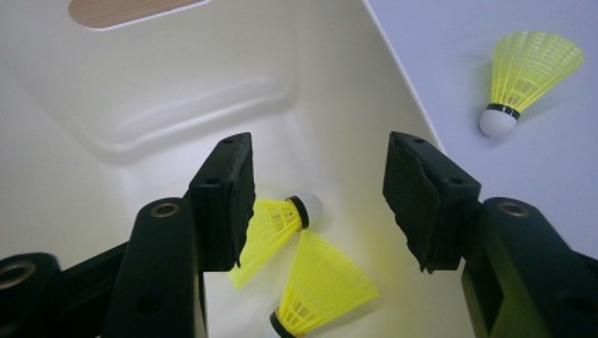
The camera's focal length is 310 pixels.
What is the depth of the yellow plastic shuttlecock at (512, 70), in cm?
25.9
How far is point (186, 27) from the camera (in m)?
0.20
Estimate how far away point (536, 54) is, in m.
0.24
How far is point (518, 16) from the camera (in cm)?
31.4
